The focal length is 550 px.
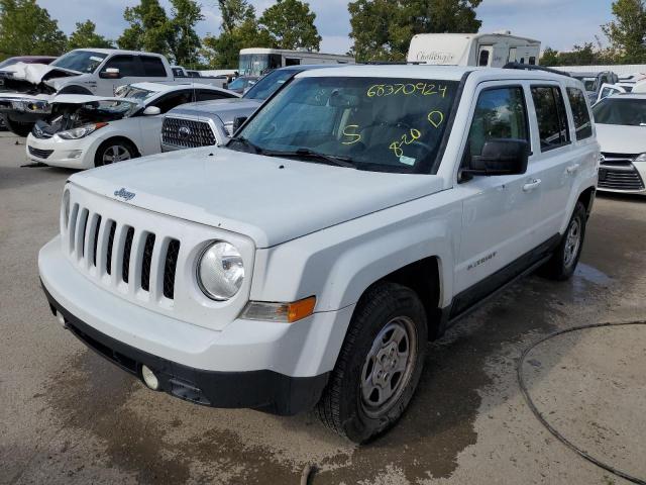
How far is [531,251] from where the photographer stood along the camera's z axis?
161 inches

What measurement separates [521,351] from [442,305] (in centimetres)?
118

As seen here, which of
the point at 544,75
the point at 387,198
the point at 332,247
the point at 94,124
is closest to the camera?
the point at 332,247

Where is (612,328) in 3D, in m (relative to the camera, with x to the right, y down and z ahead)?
(2.26, 0.67, 4.28)

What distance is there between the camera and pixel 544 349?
3896 millimetres

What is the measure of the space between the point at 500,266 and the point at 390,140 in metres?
1.18

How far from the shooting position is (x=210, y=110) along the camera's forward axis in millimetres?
7715

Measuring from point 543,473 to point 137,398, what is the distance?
2191 millimetres

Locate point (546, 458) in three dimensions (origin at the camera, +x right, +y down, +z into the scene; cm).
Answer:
(113, 108, 276)

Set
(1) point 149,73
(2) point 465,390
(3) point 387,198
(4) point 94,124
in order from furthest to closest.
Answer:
(1) point 149,73, (4) point 94,124, (2) point 465,390, (3) point 387,198

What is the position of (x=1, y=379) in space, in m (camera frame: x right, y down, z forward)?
(-1.92, 0.82, 3.27)

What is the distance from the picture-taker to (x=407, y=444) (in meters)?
2.84

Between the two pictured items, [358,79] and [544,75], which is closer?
[358,79]

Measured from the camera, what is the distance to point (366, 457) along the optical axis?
272cm

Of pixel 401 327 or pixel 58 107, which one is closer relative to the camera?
pixel 401 327

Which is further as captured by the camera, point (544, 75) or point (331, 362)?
point (544, 75)

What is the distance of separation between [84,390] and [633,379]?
11.2 feet

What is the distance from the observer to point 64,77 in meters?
12.8

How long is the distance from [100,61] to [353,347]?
13327mm

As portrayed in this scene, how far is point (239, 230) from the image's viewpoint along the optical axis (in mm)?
2135

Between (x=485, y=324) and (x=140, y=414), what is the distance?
8.66 feet

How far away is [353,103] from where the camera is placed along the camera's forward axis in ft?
11.5

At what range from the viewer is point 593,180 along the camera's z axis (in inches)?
201
